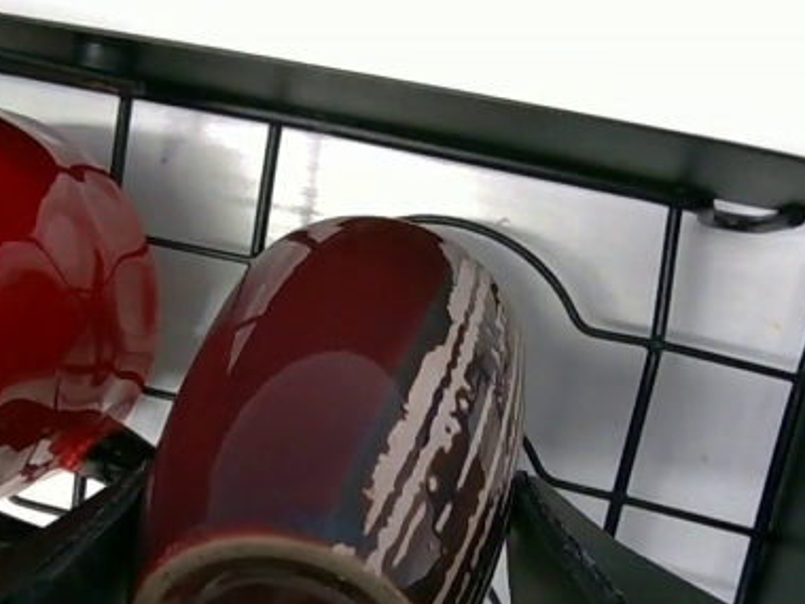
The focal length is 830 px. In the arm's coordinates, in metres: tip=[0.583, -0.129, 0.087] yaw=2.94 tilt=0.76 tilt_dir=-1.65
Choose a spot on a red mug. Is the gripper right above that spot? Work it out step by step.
Red mug: at (335, 465)
Spot straight below the gripper: (339, 489)
Error right in the image ≈ 0.005 m
Error up in the image ≈ 0.013 m
Image right, in the arm's axes = (cos(yaw), sin(yaw)) = (cos(2.94), sin(2.94)) = (-0.980, 0.200)
Image up, in the arm's axes = (-sin(yaw), cos(yaw)) = (-0.200, -0.980)
Move = error right * image right + error up * image up = 0.005 * (-0.980, 0.200) + 0.013 * (-0.200, -0.980) = (-0.007, -0.012) m
Target = tip + move = (0.583, -0.129) + (-0.007, -0.012) = (0.576, -0.141) m
Length of the move = sqrt((-0.007)^2 + (-0.012)^2) = 0.014 m
Lined up (within 0.02 m)? 0.014 < 0.02, so yes
